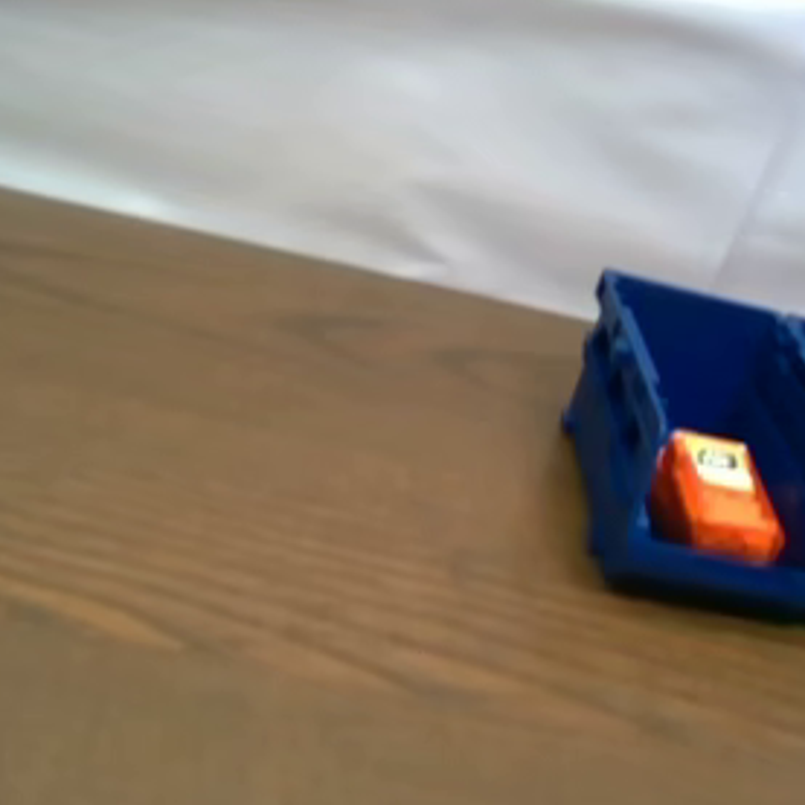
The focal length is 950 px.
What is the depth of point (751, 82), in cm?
52.8
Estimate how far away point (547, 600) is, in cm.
38.3
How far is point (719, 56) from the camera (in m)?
0.52
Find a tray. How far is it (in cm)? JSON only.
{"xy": [608, 411], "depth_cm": 42.5}
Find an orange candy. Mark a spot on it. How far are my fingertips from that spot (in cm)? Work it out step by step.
Where the fingertips would meet: pixel (400, 784), depth ≈ 9.6 cm
Orange candy: pixel (719, 492), depth ≈ 39.1 cm
Forward = object depth - fingertip depth = 39.1 - 9.6 = 29.5 cm
Right of the fingertips ≈ 13.3 cm
Down from the fingertips ≈ -1.2 cm
Straight-line distance = sqrt(forward^2 + right^2 + down^2) = sqrt(29.5^2 + 13.3^2 + (-1.2)^2) = 32.4 cm
